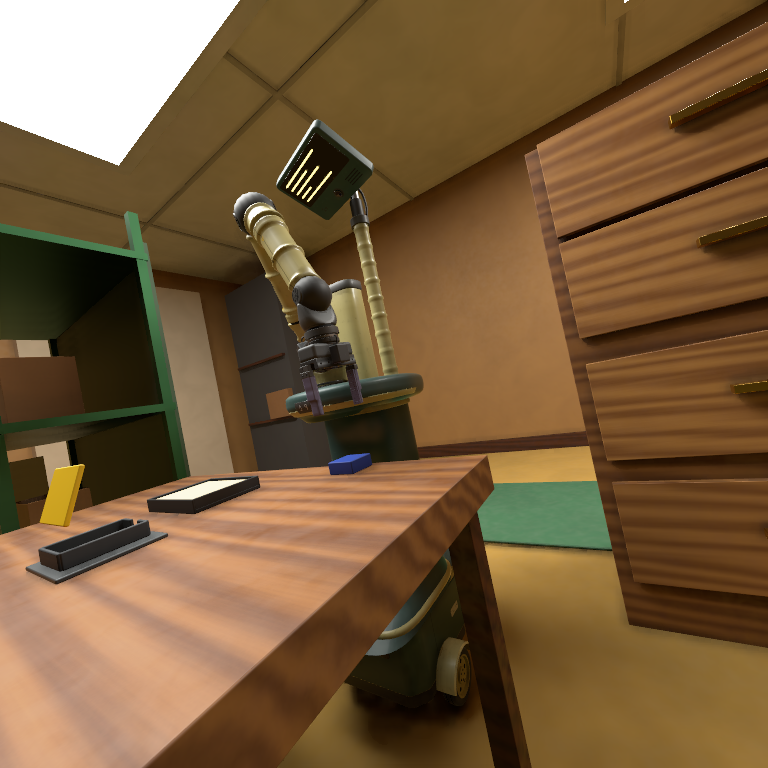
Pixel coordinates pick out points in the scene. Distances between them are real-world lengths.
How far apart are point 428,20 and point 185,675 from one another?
9.916 ft

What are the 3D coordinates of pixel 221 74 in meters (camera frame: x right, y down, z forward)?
(-1.008, -1.920, 2.119)

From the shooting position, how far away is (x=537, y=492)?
2.243m

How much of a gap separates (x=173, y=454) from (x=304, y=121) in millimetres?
2655

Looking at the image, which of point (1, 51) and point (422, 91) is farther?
point (422, 91)

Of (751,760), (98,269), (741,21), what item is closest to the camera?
(751,760)

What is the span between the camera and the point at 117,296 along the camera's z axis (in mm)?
1331

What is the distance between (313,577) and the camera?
0.929 ft

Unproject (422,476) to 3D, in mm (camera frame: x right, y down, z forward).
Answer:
(60, 143, 528)

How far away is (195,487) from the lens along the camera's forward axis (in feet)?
2.409

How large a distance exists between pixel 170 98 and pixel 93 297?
166.2 cm

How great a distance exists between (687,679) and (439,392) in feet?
10.468

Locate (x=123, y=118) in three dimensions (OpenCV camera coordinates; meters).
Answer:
(-1.696, -1.729, 2.224)

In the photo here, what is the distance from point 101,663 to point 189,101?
3.077m

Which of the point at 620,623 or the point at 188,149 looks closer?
the point at 620,623

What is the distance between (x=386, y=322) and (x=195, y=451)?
405.5cm

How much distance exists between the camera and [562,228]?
1.046 m

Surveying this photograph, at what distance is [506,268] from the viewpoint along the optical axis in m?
3.463

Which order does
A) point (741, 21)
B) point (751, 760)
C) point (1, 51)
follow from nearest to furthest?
point (751, 760) < point (1, 51) < point (741, 21)

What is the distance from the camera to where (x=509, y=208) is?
11.150 feet

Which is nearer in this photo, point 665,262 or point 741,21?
point 665,262

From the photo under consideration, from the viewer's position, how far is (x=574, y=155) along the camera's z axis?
3.323ft

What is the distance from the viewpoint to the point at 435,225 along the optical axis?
3.829 m
